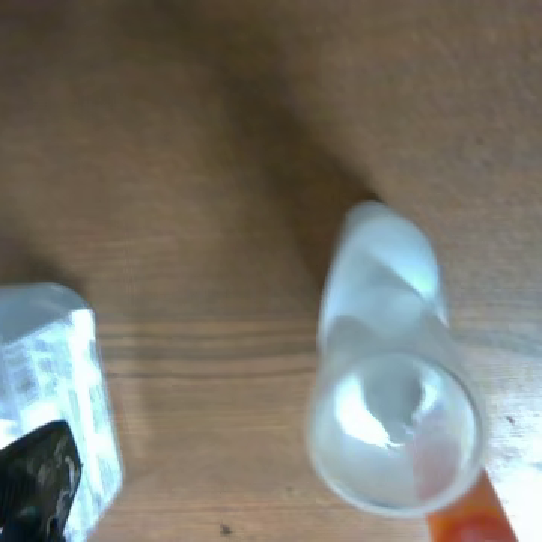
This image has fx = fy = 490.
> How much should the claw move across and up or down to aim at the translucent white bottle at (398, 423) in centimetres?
1.6 cm right and 0.9 cm up
